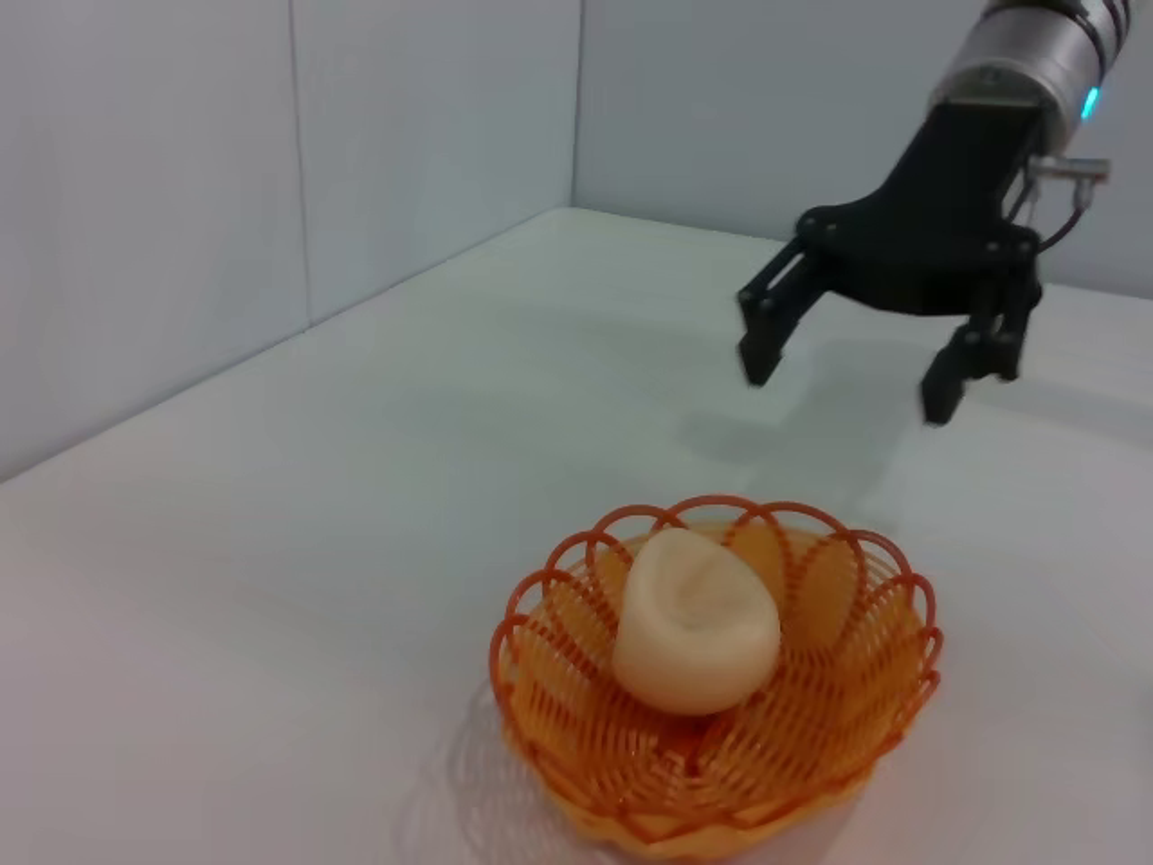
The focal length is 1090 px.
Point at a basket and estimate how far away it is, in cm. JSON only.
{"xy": [865, 696], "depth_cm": 34.6}
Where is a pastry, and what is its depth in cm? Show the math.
Pixel: (696, 619)
Endpoints: (621, 610), (780, 639)
Apparent size = √((780 - 621)² + (639 - 610)²) = 162 px
True size ≈ 5.3 cm
Distance from the camera = focal length × true size / apparent size = 1090 × 5.3 / 162 = 35.7 cm
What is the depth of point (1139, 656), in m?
0.407
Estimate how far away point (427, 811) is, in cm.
32.0
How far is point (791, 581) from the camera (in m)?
0.394
